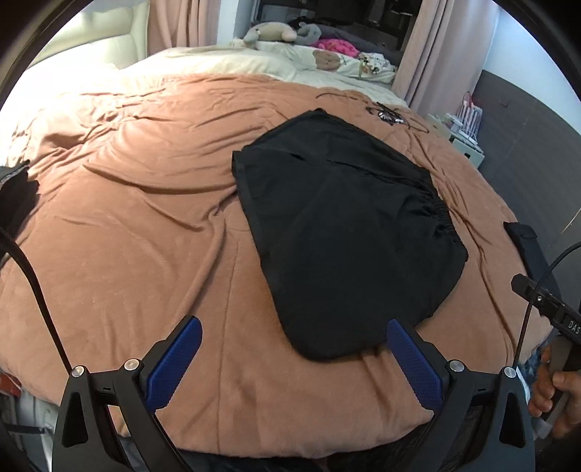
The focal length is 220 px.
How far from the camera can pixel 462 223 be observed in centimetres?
32.8

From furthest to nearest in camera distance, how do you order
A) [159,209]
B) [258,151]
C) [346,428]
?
[258,151], [159,209], [346,428]

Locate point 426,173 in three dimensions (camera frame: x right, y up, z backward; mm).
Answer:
(270, 155, -366)

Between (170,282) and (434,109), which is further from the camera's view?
(434,109)

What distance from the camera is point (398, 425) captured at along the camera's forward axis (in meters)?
0.13

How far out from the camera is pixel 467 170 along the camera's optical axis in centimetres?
48.0

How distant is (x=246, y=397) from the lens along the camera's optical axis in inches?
5.18

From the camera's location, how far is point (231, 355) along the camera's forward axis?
149 mm

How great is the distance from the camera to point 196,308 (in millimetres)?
167

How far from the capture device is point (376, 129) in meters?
0.48

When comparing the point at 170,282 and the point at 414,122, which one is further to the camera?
the point at 414,122

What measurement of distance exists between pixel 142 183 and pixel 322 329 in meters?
0.29

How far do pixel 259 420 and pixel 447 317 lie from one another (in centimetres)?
22.1

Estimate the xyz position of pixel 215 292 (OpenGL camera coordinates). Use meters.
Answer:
(-0.064, -0.035, -0.180)

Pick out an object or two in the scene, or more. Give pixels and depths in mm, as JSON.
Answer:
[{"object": "brown bedspread", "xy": [144, 225], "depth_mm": 210}]

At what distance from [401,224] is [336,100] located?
1.926ft

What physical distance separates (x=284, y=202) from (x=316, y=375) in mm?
171

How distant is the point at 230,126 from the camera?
0.39 m
